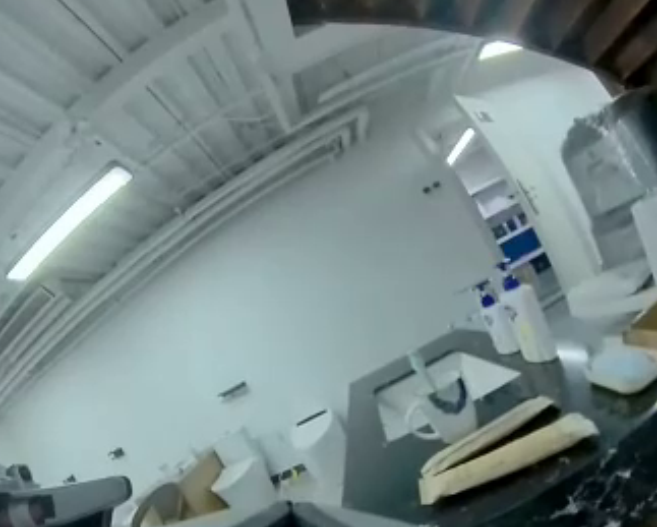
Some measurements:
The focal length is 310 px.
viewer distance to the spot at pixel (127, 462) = 2.55 meters
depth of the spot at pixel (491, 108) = 2.91 meters
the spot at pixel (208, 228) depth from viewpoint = 2.89 meters
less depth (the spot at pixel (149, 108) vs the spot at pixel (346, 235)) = The spot at pixel (149, 108)
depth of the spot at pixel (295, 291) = 2.87 meters
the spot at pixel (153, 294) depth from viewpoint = 2.93 meters
